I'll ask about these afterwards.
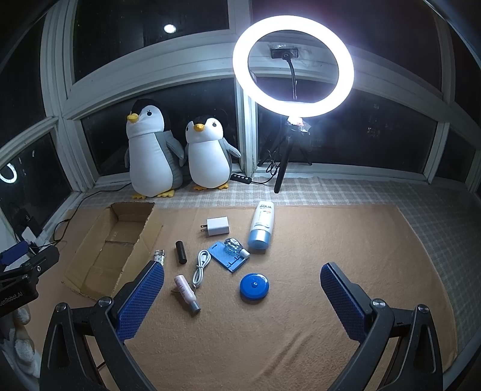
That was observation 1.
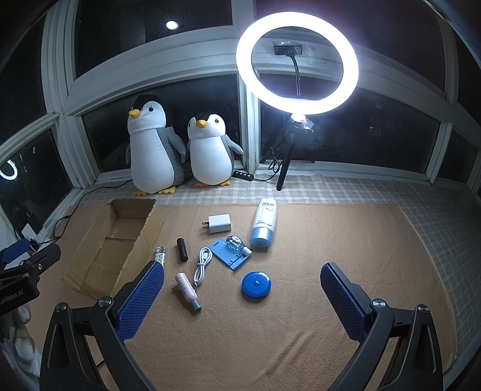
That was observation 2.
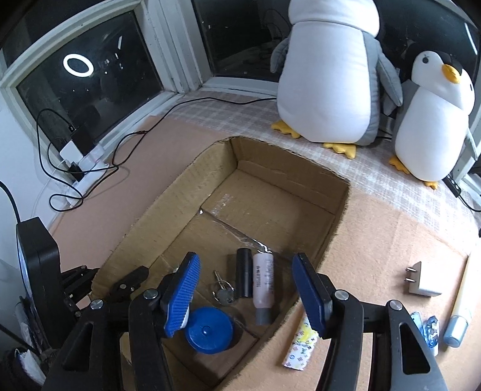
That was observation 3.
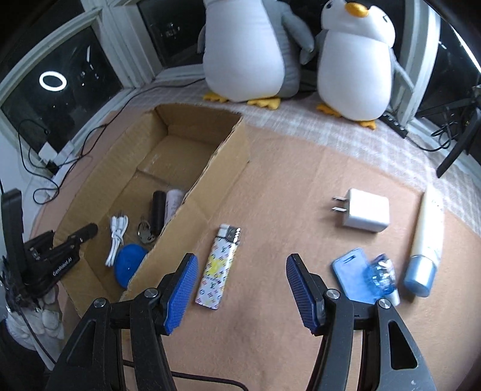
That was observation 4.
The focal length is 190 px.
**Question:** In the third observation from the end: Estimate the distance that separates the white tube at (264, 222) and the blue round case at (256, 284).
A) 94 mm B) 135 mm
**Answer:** B

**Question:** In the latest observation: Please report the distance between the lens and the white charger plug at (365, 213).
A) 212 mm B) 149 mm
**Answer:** B

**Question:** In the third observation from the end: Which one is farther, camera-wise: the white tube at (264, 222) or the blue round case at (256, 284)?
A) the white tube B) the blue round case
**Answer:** A

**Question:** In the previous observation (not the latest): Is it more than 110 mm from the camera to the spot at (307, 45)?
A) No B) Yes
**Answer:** B

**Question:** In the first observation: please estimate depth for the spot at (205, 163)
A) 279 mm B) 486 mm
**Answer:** B

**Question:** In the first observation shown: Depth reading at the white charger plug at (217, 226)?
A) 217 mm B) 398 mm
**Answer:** B

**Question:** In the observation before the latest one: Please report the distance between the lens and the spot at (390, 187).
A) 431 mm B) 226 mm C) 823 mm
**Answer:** B

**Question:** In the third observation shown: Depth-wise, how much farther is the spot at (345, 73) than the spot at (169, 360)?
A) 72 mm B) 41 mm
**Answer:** B

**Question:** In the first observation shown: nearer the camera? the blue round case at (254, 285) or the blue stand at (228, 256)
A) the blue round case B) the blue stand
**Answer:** A

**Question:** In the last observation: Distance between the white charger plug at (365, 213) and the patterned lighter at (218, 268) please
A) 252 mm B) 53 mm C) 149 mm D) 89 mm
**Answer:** C

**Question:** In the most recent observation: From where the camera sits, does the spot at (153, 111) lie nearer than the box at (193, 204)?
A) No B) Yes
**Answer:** A

